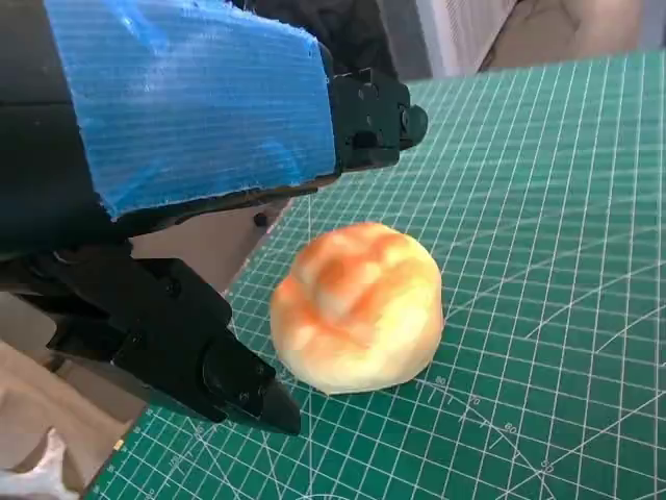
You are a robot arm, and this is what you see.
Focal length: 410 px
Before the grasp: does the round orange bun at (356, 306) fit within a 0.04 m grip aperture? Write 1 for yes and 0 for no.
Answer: 0
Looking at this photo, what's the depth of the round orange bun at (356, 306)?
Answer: Approx. 15.9 cm
